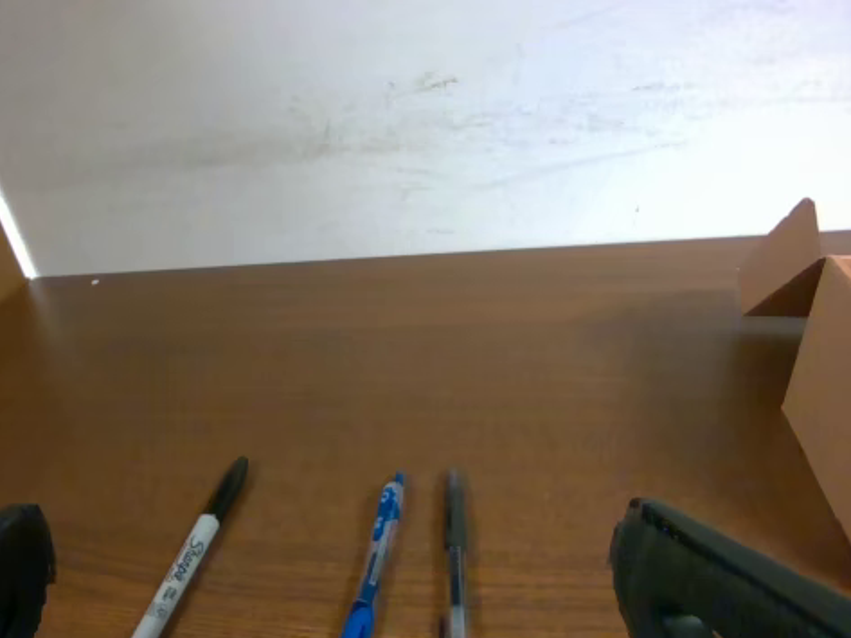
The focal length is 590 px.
1. alignment move for the blue pen at (360, 611) (cm)? Leave out the unit. Use signs: + is right and down.
(+1.0, +15.8)
2. The cardboard at (848, 405) — how far ahead of the fingertips along the approach axis (cm)? Leave out the unit.
15.4
3. Could you tell me how far to the left or right the cardboard at (848, 405) is from the fingers (cm)? Leave out the unit. Use signs: + is right.
+23.6
4. Along the gripper's pointing direction, how far is the fingertip plane from the grey pen at (456, 487) (cm)? Leave out the unit.
17.6
5. What side-to-side motion aligns the claw with the grey pen at (456, 487) (cm)? Leave out the unit. Count right as positive.
+6.4
